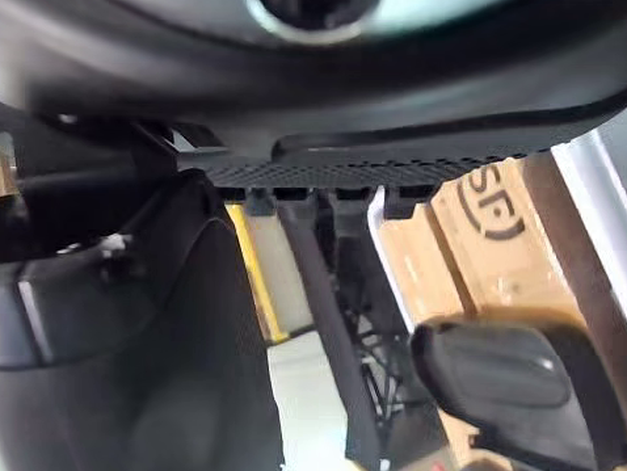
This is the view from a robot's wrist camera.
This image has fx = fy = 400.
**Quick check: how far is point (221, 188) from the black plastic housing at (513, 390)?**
roughly 43.8 cm

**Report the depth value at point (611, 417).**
roughly 33.9 cm

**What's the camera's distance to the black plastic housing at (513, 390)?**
roughly 42.6 cm

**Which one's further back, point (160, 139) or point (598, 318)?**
point (598, 318)

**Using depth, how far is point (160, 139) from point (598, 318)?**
roughly 37.4 cm

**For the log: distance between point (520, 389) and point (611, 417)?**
roughly 8.4 cm

